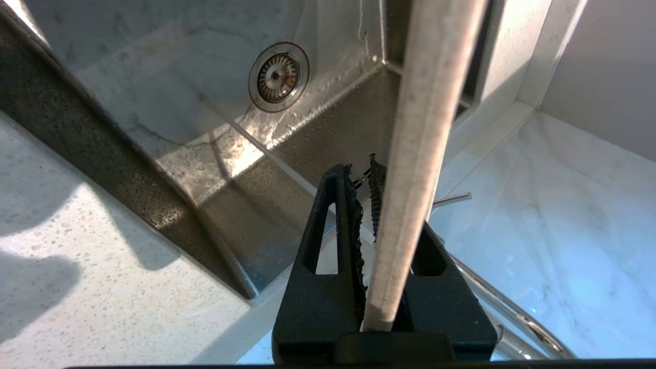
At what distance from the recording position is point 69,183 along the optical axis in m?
0.20

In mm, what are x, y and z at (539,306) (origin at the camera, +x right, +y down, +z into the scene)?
(313, 178, 481)

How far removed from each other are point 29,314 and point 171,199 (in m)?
0.28

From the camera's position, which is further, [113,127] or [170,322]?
[113,127]

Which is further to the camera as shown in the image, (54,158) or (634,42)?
(634,42)

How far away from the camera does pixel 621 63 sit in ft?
1.73

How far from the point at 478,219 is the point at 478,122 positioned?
184mm

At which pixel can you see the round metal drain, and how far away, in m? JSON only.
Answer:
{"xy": [278, 77], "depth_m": 0.529}

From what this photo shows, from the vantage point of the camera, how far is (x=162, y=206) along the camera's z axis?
1.611 feet

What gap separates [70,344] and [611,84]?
0.81m

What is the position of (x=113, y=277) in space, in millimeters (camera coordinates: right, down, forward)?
(-169, 72, 259)

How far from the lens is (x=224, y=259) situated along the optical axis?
488mm

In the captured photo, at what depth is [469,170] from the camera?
623mm

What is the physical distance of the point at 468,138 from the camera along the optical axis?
0.63 meters

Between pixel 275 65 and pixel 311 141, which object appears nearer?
pixel 275 65

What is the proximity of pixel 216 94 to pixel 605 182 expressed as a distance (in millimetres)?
666

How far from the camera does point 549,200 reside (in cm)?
57.0

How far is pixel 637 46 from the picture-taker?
499mm
